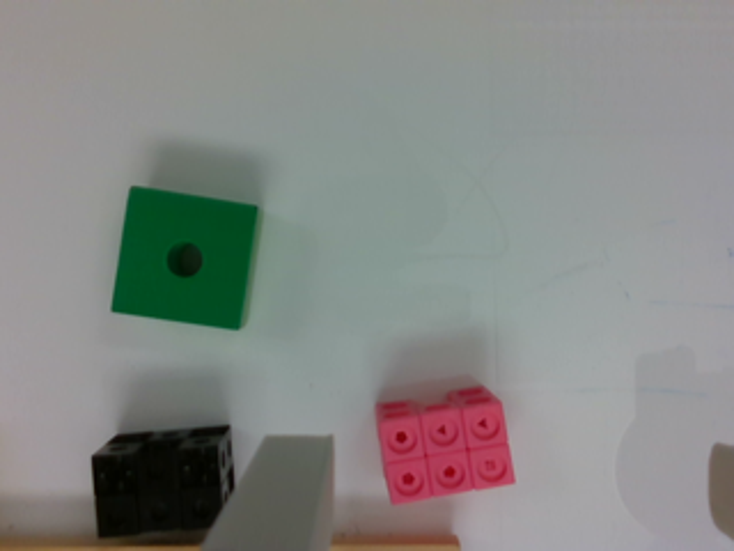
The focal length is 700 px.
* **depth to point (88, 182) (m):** 0.348
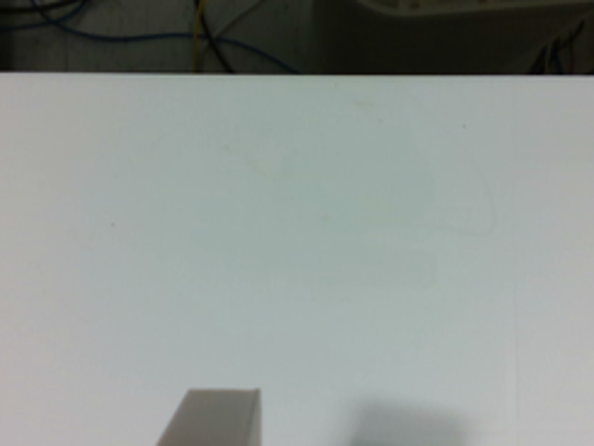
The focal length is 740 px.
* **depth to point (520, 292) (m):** 0.362
